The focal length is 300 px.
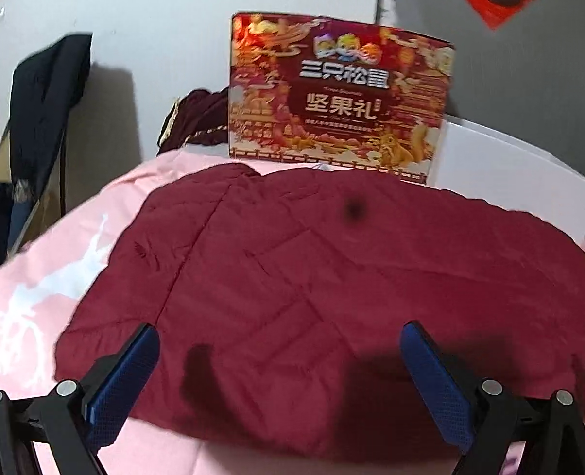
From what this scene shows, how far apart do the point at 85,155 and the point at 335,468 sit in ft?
3.718

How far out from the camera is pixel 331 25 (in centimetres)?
41.4

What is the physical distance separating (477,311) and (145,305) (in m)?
0.200

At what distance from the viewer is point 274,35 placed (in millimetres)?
433

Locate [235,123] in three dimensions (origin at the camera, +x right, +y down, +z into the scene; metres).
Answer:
(-0.107, -0.219, 0.540)

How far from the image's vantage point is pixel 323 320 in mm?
152

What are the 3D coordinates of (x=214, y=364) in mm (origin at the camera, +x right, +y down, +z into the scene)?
(-38, 62, 133)

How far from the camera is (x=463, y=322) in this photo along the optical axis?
0.487 feet

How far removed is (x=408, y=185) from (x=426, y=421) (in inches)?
9.17

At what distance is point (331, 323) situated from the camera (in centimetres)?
15.1

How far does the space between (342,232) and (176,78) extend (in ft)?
2.380

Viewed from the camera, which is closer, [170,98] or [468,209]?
[468,209]

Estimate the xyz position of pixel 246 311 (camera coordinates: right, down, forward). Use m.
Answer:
(-0.025, 0.040, 0.158)

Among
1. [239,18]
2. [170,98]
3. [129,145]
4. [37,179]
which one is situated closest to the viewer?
[239,18]

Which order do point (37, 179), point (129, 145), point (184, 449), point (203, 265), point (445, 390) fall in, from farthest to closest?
point (129, 145)
point (37, 179)
point (203, 265)
point (184, 449)
point (445, 390)

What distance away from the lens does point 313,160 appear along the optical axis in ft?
1.851

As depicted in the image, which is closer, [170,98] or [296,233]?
[296,233]

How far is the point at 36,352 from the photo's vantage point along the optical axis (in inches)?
6.07

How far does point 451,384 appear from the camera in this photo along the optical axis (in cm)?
7.0

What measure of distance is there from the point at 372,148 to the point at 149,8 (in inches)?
27.95

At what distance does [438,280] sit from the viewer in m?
0.174

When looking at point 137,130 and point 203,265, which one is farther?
point 137,130

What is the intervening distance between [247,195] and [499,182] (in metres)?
0.424
